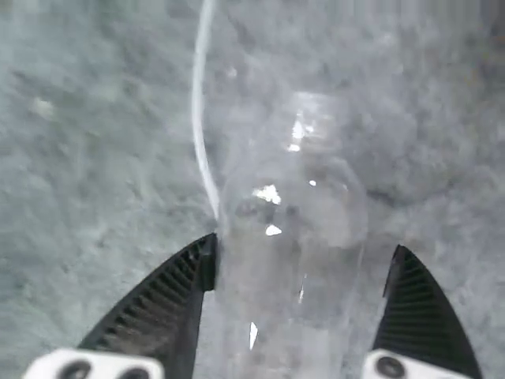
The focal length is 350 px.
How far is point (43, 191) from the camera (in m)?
0.130
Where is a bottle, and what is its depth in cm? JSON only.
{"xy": [292, 233], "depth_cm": 12.1}
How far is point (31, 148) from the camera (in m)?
0.127
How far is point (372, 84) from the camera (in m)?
0.115
